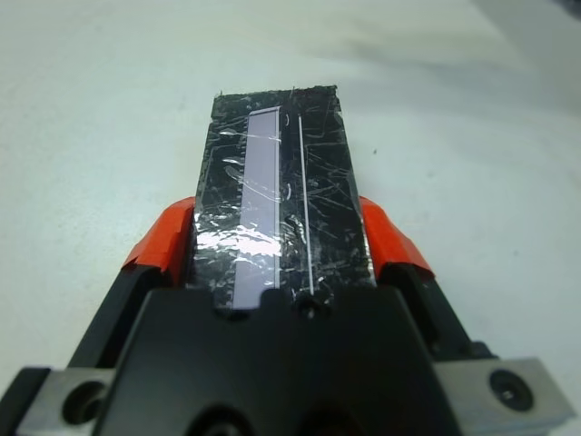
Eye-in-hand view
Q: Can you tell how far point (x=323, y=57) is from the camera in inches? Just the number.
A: 7.8
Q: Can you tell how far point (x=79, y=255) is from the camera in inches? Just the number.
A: 4.0
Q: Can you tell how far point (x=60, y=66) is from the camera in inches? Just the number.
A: 6.6
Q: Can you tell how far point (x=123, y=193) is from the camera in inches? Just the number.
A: 4.6
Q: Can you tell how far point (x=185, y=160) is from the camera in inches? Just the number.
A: 5.2
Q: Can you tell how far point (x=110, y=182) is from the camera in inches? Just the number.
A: 4.7
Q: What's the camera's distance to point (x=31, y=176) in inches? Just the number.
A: 4.7
